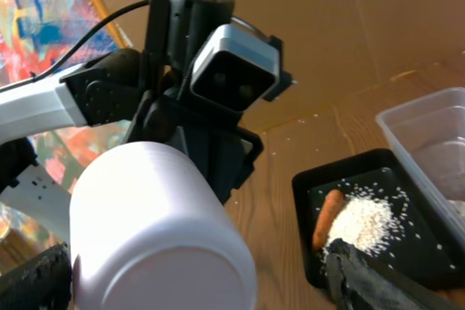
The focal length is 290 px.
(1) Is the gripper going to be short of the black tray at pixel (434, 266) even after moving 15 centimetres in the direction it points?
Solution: Yes.
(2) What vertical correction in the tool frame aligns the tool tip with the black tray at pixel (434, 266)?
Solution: Down: 21.3 centimetres.
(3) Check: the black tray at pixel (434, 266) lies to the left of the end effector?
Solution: No.
